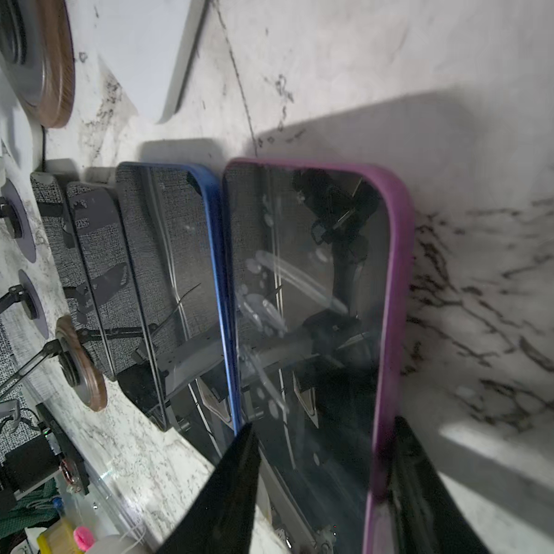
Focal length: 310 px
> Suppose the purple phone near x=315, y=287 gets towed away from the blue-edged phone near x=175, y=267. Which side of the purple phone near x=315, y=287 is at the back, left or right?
left
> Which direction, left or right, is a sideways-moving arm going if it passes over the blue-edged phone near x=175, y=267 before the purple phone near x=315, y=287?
right
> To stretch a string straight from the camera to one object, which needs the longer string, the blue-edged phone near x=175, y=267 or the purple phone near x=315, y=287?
the blue-edged phone
